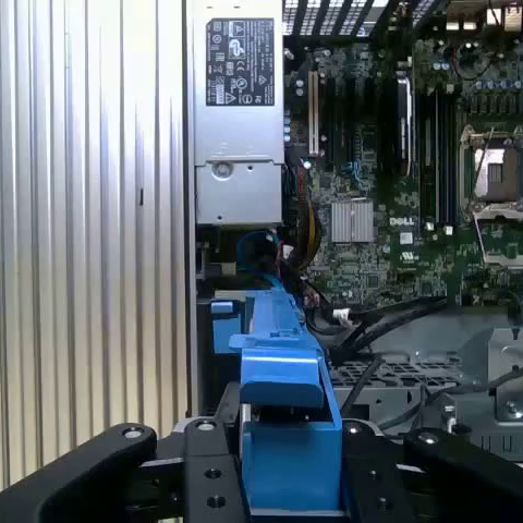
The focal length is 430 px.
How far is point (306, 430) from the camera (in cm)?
10.5
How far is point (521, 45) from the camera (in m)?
0.450
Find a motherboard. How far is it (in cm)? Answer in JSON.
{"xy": [459, 211], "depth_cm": 45.3}
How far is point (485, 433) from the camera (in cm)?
38.5
